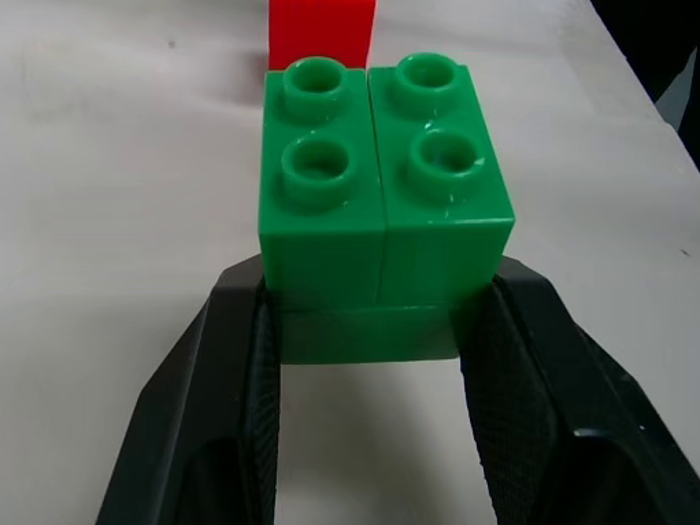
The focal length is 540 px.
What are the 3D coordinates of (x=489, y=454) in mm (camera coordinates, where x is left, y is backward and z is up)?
(-21, -84, -29)

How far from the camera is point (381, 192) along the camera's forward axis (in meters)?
0.075

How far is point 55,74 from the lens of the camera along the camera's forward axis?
16.7 cm

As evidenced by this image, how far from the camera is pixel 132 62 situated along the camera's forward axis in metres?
0.177

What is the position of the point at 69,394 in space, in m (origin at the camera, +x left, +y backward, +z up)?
(0.055, -0.104, -0.026)

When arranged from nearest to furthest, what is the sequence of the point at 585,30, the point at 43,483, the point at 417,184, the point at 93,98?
1. the point at 417,184
2. the point at 43,483
3. the point at 93,98
4. the point at 585,30

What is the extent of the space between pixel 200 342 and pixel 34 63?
152 millimetres

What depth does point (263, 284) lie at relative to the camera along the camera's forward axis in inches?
3.21

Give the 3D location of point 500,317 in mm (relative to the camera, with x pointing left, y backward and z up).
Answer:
(-21, -78, -8)

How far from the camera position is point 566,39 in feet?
0.760

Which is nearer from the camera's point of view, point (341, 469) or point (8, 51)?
point (341, 469)

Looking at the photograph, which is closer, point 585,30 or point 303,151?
point 303,151

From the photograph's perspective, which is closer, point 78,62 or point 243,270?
point 243,270

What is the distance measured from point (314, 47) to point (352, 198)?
104 millimetres

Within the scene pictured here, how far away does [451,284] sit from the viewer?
80mm

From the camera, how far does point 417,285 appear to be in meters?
0.080

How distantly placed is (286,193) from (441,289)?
0.027 m

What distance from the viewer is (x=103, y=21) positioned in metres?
0.190

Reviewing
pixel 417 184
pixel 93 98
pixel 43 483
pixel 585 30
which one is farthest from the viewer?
pixel 585 30

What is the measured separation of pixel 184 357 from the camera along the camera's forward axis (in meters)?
0.070

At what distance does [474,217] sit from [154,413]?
0.047 m

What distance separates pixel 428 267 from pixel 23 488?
82mm

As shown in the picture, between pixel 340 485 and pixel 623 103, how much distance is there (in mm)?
182
